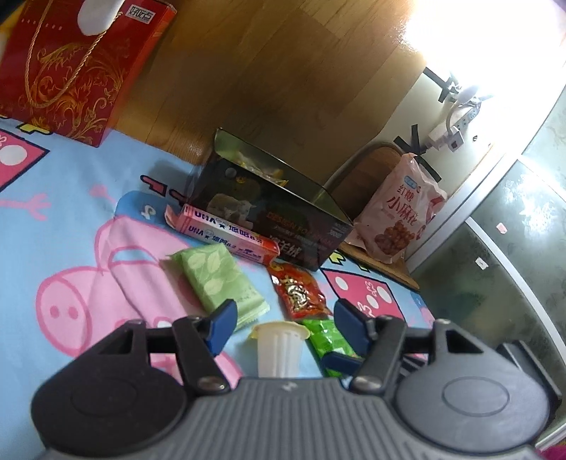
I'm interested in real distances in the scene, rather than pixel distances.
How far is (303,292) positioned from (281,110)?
0.985 feet

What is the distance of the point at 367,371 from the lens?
6.3cm

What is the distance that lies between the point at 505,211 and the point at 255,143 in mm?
689

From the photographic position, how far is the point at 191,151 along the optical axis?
1.291 feet

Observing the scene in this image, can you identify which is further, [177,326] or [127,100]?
[127,100]

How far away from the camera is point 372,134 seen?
0.462 m

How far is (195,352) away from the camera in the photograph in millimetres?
72

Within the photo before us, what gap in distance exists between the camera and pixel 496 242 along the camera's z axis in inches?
22.27

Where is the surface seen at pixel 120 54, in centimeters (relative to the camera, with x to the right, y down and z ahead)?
(-18.8, -20.8, 18.9)

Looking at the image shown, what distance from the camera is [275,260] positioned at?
329 mm

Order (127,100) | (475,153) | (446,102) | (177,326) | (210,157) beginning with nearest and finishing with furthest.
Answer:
(177,326)
(210,157)
(127,100)
(446,102)
(475,153)

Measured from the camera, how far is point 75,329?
11.6 cm

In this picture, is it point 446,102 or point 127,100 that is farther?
point 446,102

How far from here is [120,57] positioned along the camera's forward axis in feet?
0.629

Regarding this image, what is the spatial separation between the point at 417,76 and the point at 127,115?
530mm

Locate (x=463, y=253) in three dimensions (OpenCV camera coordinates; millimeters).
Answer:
(508, 34, 646)

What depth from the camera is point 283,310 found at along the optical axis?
0.264 metres

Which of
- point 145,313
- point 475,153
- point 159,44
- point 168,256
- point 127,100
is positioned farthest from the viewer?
point 475,153

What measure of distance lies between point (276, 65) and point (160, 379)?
42.3cm

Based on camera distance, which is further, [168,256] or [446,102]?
[446,102]

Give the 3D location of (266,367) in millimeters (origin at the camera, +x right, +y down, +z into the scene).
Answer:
(-17, 93, 179)

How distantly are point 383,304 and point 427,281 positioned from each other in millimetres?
387

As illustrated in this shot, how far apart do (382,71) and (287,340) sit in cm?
45.5
